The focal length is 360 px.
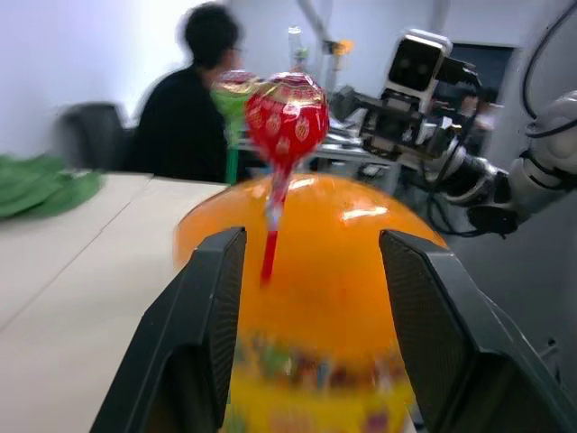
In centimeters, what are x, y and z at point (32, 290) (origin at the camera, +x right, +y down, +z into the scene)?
(-28.8, 8.3, 39.6)

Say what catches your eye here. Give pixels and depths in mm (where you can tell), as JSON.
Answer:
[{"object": "person", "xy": [193, 109]}, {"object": "red lollipop", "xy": [288, 112], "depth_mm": 115}]

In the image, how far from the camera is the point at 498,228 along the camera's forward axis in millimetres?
439

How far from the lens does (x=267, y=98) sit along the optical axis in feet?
0.39

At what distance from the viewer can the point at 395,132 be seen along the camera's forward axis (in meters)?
0.34

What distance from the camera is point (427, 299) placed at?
70 mm

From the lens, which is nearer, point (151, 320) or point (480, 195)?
point (151, 320)

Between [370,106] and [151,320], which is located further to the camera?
[370,106]

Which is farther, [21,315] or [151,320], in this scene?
[21,315]

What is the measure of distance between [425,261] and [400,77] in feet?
0.95

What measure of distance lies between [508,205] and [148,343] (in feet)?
1.52

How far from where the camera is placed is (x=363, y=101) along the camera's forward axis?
0.32 m

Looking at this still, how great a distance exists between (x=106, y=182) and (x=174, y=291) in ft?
2.58

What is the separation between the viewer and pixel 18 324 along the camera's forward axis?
34.8 cm

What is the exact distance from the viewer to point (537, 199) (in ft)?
1.31

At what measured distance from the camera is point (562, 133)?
343 mm

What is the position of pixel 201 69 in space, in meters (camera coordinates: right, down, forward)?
(-0.240, -0.413, 0.982)
